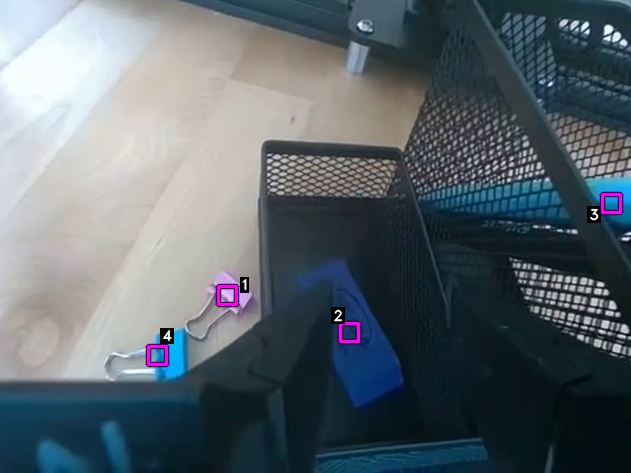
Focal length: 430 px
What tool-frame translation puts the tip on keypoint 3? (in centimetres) right: 3.5 / up: 3.5 / back: 2.6
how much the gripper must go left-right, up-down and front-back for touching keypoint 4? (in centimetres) left: 7.1 / down: 2.8 / forward: 1.8
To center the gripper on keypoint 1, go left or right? left
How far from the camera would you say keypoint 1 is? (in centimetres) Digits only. 15.3
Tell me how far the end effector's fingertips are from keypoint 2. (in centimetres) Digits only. 4.4
